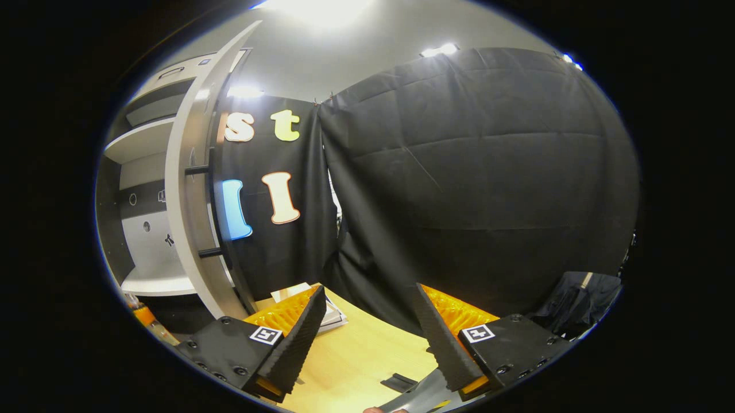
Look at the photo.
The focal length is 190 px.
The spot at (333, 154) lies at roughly 1072 mm from the camera.
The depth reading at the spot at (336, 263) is 1119 mm.
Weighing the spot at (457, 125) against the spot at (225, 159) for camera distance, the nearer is the spot at (457, 125).
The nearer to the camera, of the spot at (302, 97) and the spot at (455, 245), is the spot at (455, 245).
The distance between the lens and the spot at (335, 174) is 1070 mm.
